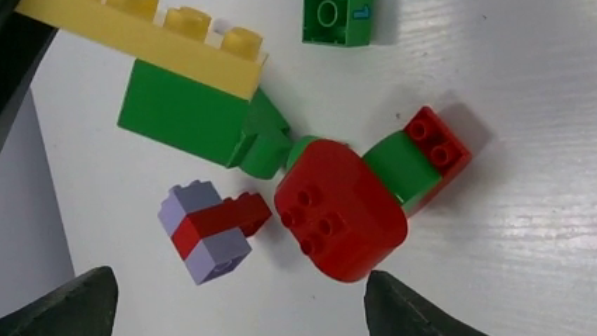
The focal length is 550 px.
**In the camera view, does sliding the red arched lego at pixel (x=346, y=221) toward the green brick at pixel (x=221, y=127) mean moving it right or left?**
left

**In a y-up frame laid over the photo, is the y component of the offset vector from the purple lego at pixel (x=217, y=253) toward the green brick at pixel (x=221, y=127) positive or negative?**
positive

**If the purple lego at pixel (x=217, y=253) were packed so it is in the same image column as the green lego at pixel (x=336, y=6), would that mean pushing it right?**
yes

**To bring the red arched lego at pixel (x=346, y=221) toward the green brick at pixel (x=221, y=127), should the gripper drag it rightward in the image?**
no

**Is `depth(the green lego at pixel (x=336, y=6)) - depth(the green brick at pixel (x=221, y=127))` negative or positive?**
positive

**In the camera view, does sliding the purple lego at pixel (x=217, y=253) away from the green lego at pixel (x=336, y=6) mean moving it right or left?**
left

